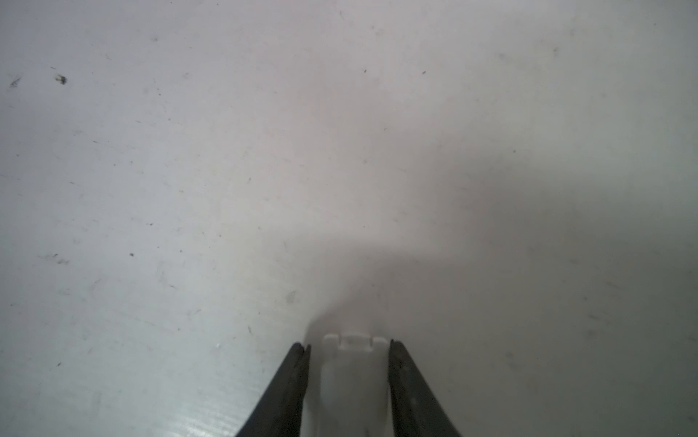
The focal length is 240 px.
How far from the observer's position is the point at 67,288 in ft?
0.325

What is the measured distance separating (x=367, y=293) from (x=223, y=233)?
0.064 m

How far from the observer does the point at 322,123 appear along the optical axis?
11.2cm

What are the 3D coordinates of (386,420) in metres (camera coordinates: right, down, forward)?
(0.014, 0.071, 0.090)

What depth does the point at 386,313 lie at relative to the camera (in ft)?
0.323

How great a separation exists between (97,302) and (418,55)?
172 millimetres

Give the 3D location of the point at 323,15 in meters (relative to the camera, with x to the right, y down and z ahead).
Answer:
(-0.012, -0.094, 0.124)

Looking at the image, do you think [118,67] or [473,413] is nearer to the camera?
[473,413]

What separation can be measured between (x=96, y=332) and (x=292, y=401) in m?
0.087

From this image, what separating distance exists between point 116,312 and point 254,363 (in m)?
0.059

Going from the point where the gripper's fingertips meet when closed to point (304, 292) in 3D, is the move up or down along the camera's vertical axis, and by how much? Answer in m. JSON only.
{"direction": "up", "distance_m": 0.021}

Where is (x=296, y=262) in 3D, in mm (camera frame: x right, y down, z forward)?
(-21, 18, 101)

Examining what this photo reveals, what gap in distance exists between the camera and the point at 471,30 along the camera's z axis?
12.3 cm

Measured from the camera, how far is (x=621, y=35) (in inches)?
4.79

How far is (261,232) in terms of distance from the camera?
10.3 cm

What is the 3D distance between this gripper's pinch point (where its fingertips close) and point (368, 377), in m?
0.011

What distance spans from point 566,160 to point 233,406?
0.553ft

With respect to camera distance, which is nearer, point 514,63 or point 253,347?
point 253,347

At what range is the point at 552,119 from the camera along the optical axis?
11.3 centimetres

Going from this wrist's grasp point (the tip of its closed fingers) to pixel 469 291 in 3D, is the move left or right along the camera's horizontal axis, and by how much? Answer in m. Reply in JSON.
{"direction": "right", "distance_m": 0.050}

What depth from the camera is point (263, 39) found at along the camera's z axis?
0.121 meters

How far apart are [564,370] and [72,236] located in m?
0.206

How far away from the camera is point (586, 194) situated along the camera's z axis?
0.350ft

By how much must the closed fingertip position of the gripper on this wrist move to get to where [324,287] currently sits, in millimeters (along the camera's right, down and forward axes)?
(-9, -23, 6)
